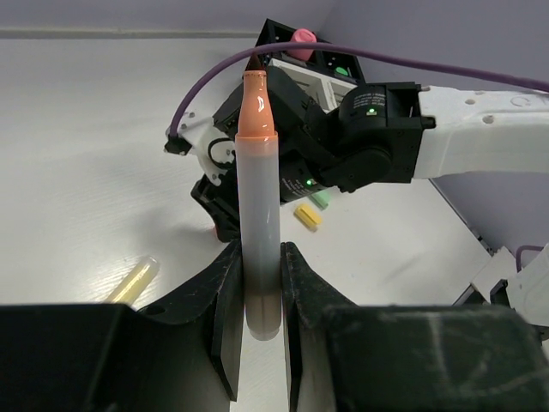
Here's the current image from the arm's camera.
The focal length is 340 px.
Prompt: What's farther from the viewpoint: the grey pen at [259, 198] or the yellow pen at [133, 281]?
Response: The yellow pen, it's more distant.

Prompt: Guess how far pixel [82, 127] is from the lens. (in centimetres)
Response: I'd say 46.1 centimetres.

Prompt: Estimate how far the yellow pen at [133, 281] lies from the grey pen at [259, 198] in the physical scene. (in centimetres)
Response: Looks like 32.0 centimetres.

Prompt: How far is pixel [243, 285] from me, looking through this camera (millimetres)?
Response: Looks like 94 millimetres.

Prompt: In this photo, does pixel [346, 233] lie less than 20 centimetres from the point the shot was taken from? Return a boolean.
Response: false

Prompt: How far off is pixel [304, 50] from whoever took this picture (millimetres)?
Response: Close to 553 millimetres.

